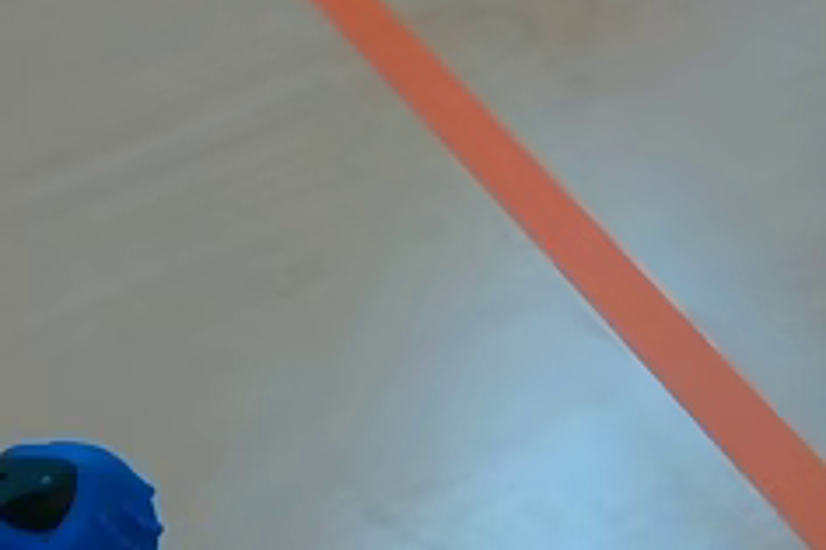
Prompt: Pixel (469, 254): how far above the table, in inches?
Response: It's 0.0 inches up.

